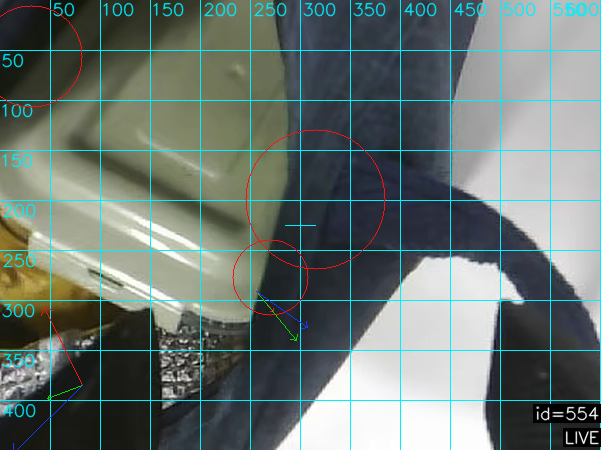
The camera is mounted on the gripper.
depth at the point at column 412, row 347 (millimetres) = 280
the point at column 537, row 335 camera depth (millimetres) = 103
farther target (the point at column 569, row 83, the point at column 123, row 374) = point at column 569, row 83
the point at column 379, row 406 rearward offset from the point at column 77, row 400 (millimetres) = 196
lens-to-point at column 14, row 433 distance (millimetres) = 82
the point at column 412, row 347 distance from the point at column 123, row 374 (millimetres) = 195
